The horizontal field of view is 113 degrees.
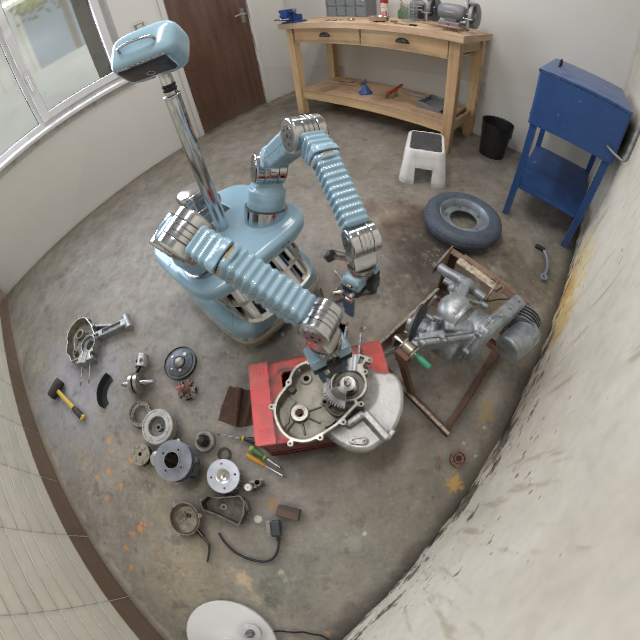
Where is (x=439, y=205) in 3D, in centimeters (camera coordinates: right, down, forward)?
(61.5, -58.9, 152.2)

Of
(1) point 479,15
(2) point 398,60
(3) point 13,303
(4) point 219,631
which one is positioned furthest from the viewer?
(2) point 398,60

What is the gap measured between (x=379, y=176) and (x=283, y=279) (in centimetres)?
155.6

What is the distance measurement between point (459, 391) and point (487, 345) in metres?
0.238

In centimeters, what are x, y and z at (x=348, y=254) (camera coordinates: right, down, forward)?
(6.3, -14.5, 70.6)

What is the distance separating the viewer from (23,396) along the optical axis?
1.201 metres

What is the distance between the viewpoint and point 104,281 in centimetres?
161.5

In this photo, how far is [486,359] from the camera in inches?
45.06

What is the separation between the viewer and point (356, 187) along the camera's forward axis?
1789mm

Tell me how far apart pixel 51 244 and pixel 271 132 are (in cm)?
204.0

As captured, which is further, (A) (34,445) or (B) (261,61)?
(B) (261,61)

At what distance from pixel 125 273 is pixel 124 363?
1.994 ft

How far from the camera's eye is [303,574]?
0.814 meters

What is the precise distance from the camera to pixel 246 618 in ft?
2.340

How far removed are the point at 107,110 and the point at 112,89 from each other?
17.8 centimetres

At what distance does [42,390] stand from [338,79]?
126.21 inches

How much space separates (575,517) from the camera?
0.293 m

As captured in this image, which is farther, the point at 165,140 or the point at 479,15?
the point at 165,140

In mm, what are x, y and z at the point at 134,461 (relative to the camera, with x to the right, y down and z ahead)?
(-711, 542, 1021)

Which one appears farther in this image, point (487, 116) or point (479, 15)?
point (487, 116)

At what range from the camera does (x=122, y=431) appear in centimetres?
112.4

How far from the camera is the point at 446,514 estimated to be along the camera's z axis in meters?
0.872

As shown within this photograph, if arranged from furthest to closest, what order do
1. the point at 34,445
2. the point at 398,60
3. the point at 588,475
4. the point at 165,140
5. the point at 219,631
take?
the point at 165,140, the point at 398,60, the point at 34,445, the point at 219,631, the point at 588,475
